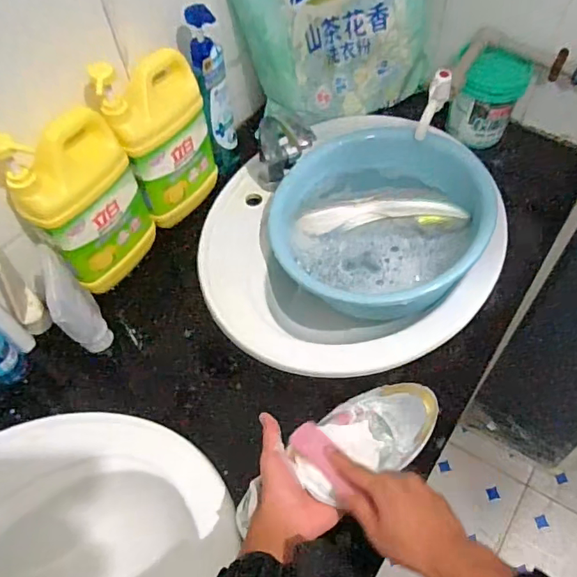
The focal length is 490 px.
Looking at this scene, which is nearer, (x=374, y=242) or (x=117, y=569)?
(x=117, y=569)

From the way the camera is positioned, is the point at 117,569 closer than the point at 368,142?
Yes

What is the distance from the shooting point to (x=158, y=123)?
0.714m

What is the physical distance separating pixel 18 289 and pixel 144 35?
368mm

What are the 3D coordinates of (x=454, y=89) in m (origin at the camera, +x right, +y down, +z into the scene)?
(0.259, -0.297, 0.792)

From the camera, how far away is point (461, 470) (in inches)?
50.81

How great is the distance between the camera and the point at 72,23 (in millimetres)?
641

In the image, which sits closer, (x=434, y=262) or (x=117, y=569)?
(x=117, y=569)

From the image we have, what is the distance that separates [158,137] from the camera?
0.721 m

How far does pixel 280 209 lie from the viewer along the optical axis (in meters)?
0.791

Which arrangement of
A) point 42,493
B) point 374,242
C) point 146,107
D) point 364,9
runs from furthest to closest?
1. point 364,9
2. point 374,242
3. point 146,107
4. point 42,493

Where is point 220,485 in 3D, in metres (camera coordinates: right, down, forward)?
(-0.081, 0.241, 0.577)

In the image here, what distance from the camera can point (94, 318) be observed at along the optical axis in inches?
26.00

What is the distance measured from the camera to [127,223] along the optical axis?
0.728 m

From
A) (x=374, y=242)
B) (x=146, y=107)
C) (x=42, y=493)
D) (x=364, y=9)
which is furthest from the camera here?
(x=364, y=9)

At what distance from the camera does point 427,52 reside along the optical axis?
0.939 metres

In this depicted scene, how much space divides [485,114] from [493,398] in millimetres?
752

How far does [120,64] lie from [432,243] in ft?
1.603

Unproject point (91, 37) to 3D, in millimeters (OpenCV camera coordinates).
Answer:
(-227, -288, 666)

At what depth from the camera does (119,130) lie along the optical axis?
679 millimetres

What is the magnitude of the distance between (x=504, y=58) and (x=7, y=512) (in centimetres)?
94.5

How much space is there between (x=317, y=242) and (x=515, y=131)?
18.27 inches

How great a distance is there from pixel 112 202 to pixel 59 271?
0.420ft
